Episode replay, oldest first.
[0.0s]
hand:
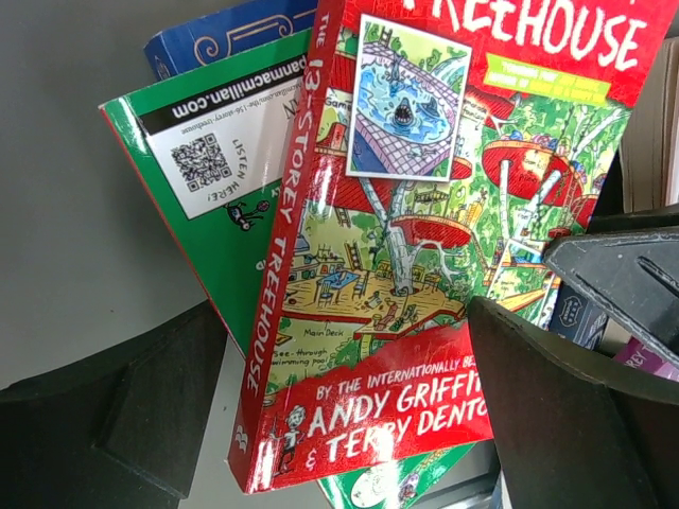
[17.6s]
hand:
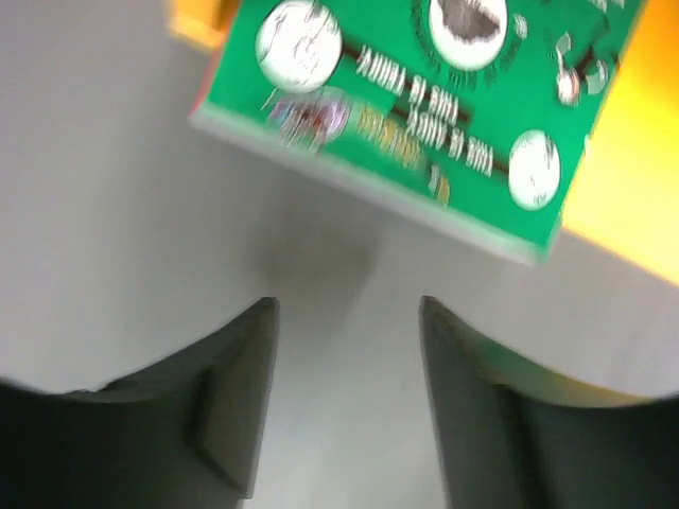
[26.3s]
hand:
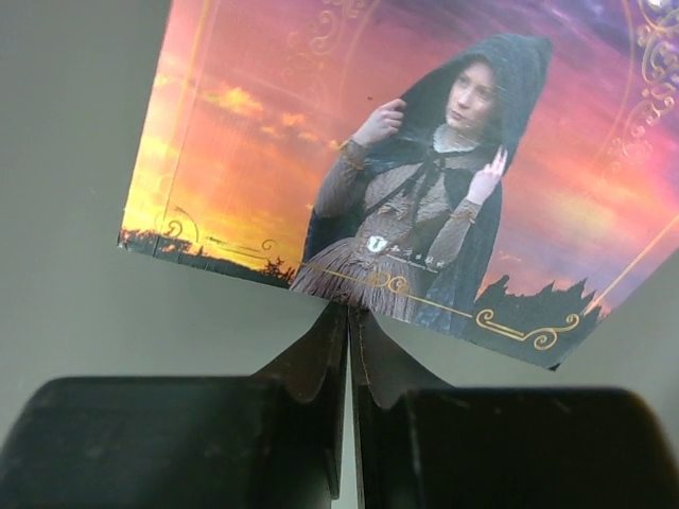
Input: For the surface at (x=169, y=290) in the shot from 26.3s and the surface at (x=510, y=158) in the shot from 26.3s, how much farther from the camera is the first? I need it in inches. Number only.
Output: 1.3
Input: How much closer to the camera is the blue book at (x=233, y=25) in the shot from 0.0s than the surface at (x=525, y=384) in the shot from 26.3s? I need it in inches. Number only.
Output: 2.7
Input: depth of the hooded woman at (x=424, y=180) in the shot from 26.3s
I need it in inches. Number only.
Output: 4.3
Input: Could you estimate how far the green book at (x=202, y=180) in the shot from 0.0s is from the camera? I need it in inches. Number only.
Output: 4.1
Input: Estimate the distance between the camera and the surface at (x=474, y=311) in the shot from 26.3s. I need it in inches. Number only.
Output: 5.1
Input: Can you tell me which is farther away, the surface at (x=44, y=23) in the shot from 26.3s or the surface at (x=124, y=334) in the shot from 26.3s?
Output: surface at (x=124, y=334) in the shot from 26.3s
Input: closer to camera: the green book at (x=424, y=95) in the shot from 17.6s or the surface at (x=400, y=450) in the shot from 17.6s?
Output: green book at (x=424, y=95) in the shot from 17.6s
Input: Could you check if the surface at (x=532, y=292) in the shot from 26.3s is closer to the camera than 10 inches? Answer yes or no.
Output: Yes
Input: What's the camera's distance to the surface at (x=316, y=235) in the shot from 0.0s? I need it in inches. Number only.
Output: 4.3
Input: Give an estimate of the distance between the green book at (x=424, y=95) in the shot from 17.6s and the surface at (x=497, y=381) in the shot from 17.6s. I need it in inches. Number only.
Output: 3.5
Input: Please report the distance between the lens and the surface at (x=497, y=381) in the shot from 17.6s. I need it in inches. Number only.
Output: 3.0
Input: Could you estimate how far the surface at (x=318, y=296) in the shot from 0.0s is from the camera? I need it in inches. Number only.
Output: 4.5
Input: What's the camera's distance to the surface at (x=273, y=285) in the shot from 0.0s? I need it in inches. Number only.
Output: 4.4
